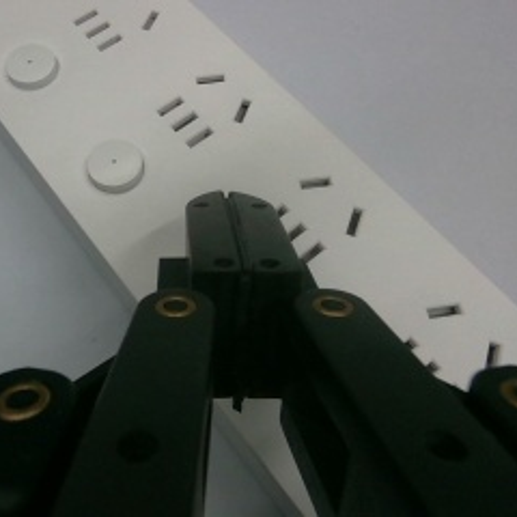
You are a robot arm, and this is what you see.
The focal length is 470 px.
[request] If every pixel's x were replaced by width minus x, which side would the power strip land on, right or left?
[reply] Right
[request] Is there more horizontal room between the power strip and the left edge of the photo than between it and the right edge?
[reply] No
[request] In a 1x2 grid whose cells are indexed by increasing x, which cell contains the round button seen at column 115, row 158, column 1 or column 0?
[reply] Column 0
